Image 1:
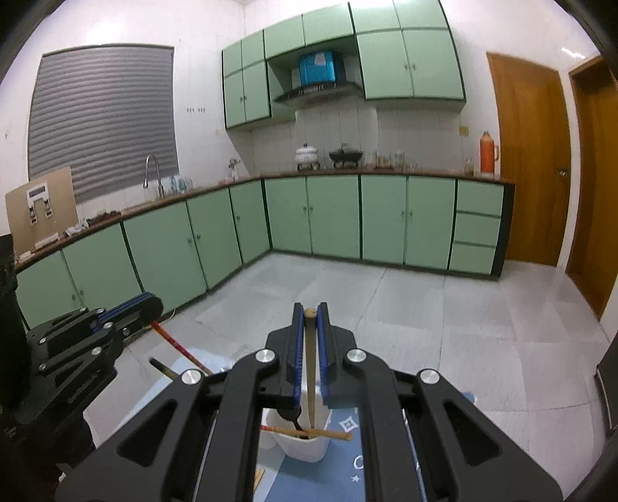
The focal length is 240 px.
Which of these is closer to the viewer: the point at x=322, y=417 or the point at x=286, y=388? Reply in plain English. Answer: The point at x=286, y=388 is closer to the camera.
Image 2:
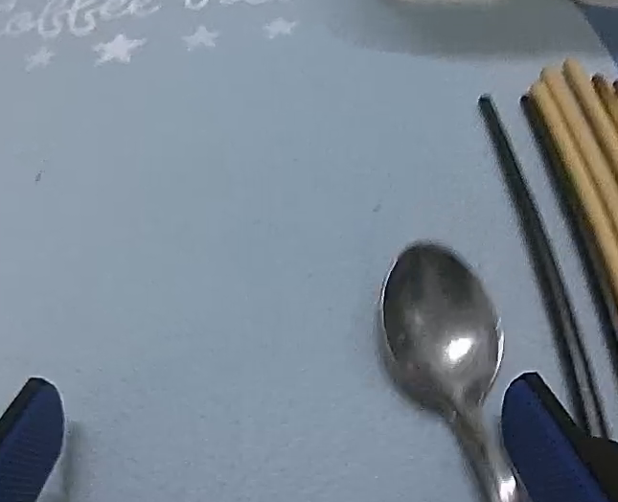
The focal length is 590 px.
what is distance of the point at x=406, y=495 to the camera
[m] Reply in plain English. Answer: 0.11 m.
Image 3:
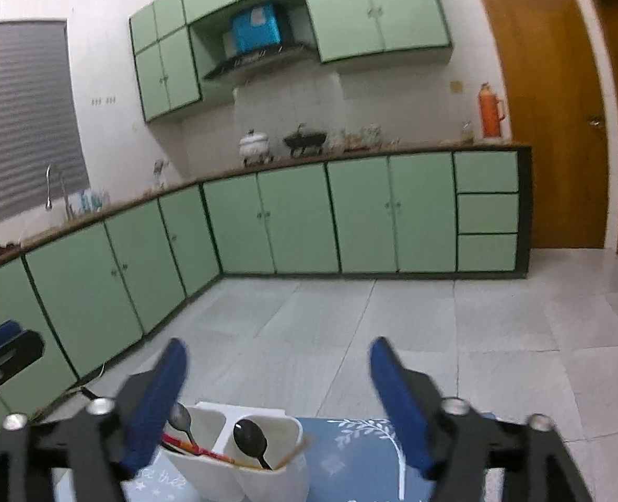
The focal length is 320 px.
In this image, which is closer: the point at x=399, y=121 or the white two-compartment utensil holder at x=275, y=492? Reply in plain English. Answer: The white two-compartment utensil holder at x=275, y=492 is closer to the camera.
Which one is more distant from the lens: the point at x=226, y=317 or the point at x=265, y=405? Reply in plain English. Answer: That's the point at x=226, y=317.
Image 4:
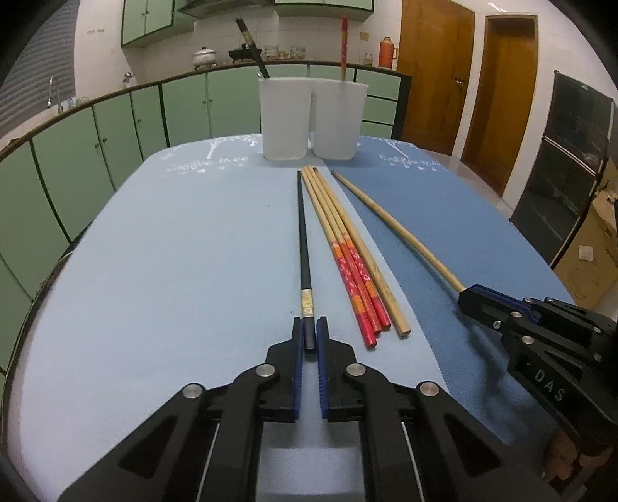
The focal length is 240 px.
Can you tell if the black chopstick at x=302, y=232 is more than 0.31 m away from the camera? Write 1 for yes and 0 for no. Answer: 0
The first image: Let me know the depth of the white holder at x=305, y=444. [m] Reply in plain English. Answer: Looks like 0.21 m.
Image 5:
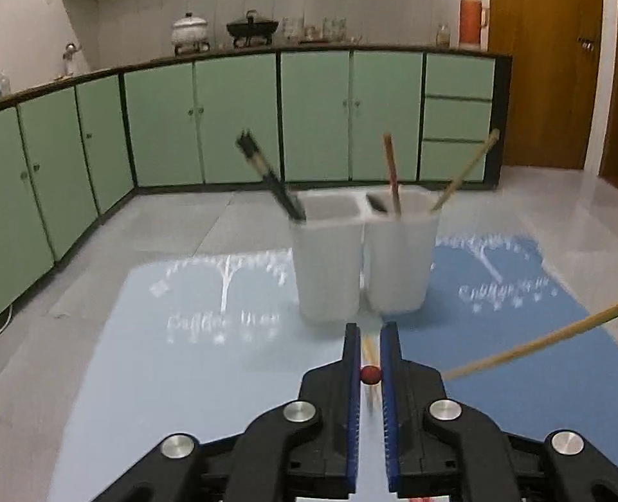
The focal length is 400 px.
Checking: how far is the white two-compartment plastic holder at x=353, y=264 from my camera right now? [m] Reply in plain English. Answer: About 0.39 m from the camera.
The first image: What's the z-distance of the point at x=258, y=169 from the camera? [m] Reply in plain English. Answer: Close to 2.76 m.
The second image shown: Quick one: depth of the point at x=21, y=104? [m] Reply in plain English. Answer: It's about 0.18 m away.
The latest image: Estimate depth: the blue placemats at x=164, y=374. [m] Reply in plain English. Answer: 0.36 m.
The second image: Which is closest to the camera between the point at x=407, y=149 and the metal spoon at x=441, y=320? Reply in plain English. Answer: The metal spoon at x=441, y=320, it seems.
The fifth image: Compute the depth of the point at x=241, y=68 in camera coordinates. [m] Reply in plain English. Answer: It's 1.86 m away.
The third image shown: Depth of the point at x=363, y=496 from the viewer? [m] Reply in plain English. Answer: The depth is 0.29 m.
